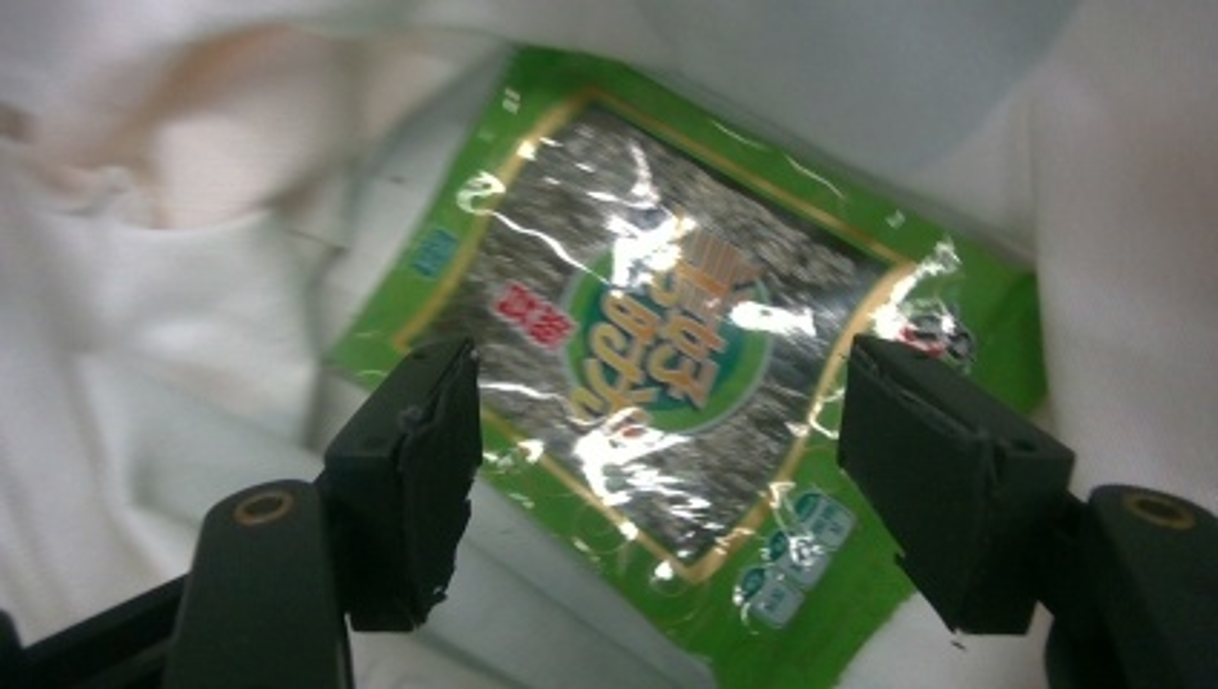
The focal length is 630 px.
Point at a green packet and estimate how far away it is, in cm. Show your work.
Location: (662, 268)
Edges: (578, 552), (812, 170)
Size in the image = √((812 - 578)² + (552 - 170)²) = 448 px
True size ≈ 10.2 cm
Distance = focal length · true size / size in the image = 630 · 10.2 / 448 = 14.3 cm
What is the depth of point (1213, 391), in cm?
10.9
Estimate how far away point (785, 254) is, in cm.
14.3
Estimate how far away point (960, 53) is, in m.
0.123
